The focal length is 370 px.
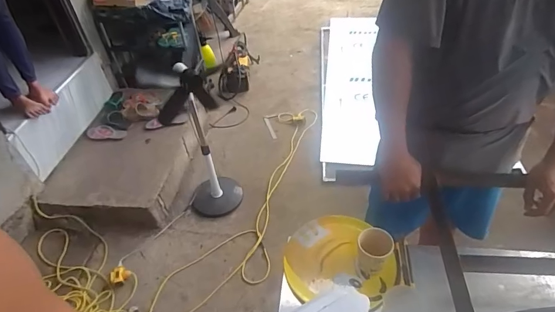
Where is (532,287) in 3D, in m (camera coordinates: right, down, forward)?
(0.539, 0.277, 0.790)

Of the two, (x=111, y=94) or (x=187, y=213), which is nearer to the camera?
(x=187, y=213)

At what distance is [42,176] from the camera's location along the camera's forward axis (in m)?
2.004

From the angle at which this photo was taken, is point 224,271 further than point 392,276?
Yes

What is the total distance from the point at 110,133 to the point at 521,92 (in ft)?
7.255

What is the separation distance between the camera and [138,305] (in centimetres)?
162.4

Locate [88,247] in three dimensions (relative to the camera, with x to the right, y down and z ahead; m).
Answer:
(-0.971, 0.471, 1.922)

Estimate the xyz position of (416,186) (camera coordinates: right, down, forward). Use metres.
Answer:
(0.332, 0.072, 0.891)

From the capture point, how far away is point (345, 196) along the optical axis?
1.930 meters

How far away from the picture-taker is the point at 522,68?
2.436ft

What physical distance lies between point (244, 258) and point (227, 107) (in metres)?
1.323

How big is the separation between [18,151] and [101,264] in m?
0.729

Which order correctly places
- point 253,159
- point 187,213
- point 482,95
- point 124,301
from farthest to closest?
1. point 253,159
2. point 187,213
3. point 124,301
4. point 482,95

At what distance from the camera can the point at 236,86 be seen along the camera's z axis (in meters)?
2.829

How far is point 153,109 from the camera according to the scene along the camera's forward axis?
2477 mm

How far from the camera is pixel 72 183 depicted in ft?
6.949

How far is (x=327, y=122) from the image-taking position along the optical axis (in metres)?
2.557

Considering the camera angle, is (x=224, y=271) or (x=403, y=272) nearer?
(x=403, y=272)

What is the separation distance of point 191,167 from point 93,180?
1.821ft

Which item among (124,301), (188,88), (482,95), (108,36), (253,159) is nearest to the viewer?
(482,95)

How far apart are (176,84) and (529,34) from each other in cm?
113.1

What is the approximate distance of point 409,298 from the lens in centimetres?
76.7

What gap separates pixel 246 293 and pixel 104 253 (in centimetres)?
76.3
